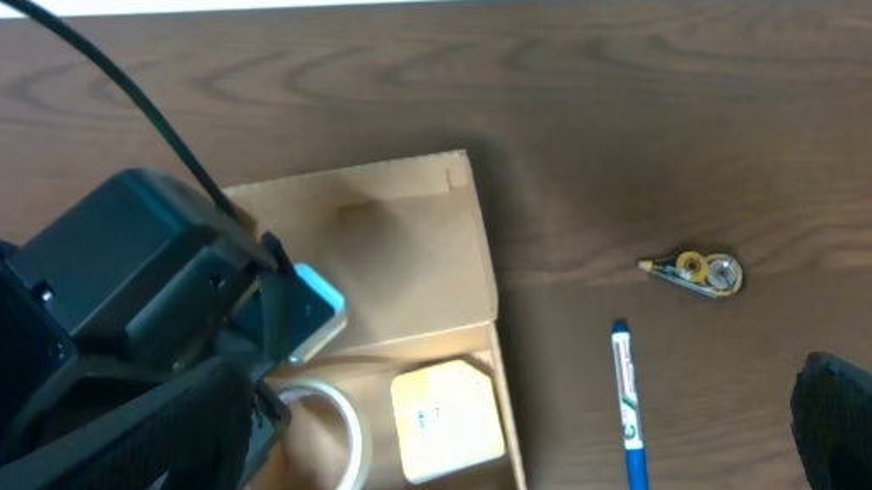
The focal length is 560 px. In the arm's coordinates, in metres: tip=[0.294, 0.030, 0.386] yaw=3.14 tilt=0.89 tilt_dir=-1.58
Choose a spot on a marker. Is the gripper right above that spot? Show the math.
Marker: pixel (620, 333)
Spot straight below the gripper: (515, 455)
Gap right in the image: about 0.090 m
Gap up in the image: about 0.098 m
Image right, in the arm's axes = (cos(yaw), sin(yaw)) = (cos(3.14), sin(3.14)) = (-1.000, 0.002)
Image up, in the arm's axes = (-sin(yaw), cos(yaw)) = (-0.002, -1.000)
Move = gap right * image right + gap up * image up = 0.090 * (-1.000, 0.002) + 0.098 * (-0.002, -1.000) = (-0.090, -0.098) m
Target = tip + move = (0.294, 0.030) + (-0.090, -0.098) = (0.204, -0.068) m
Length of the move = sqrt((-0.090)^2 + (-0.098)^2) = 0.133 m
Lined up (within 0.02 m)? 0.133 >= 0.02, so no
